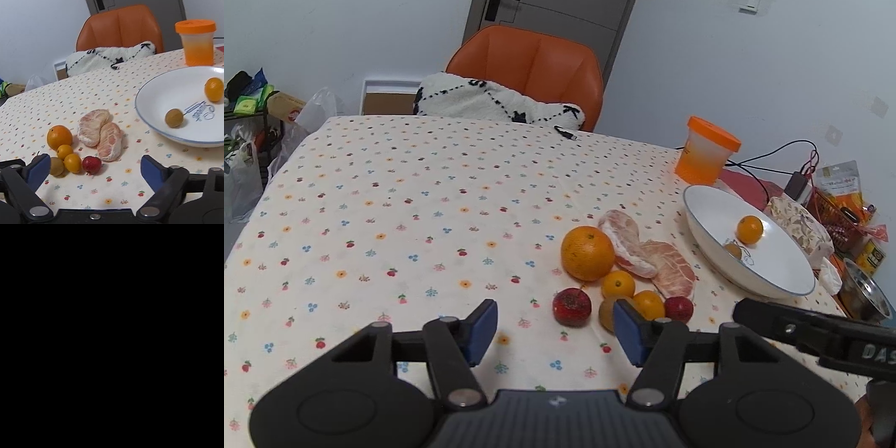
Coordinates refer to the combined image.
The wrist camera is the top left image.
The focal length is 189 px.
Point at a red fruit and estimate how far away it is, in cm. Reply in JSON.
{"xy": [92, 165], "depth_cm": 22.9}
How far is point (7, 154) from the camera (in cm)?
33.3
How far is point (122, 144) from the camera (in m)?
0.269
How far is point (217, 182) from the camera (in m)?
0.075
